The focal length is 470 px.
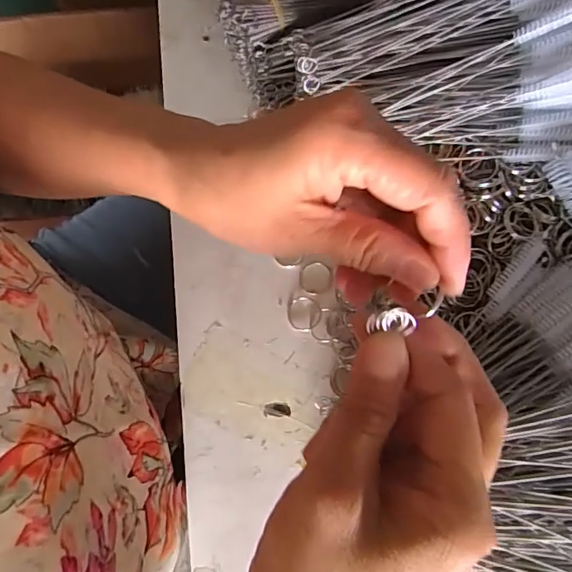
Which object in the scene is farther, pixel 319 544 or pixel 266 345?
pixel 266 345

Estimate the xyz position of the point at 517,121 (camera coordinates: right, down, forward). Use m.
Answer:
(0.150, -0.107, 0.308)

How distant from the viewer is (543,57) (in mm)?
294

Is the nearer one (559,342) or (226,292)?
(559,342)

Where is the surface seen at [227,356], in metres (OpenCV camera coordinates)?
(-0.042, 0.050, 0.337)

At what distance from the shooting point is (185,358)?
33.9cm

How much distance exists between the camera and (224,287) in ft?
1.140

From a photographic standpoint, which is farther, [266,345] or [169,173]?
[266,345]

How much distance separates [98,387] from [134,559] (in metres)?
0.082

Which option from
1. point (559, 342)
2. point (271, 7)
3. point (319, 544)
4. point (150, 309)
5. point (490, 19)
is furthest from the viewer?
point (150, 309)

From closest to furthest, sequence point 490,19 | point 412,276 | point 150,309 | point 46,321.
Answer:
point 412,276 → point 46,321 → point 490,19 → point 150,309

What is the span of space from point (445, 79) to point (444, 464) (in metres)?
0.263

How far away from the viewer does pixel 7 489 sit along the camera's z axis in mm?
171

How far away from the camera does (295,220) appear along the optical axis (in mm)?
176

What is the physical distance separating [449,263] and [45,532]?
0.180 metres

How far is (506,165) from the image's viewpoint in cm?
31.0

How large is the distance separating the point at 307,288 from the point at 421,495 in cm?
21.2

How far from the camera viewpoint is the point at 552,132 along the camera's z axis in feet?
0.995

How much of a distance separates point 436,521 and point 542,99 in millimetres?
265

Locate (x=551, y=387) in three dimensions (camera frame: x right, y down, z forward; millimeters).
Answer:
(154, 59, 275)

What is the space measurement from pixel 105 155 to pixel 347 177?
0.383ft

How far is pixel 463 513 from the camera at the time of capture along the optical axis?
14.0 centimetres

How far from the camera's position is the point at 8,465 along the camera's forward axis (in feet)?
0.573
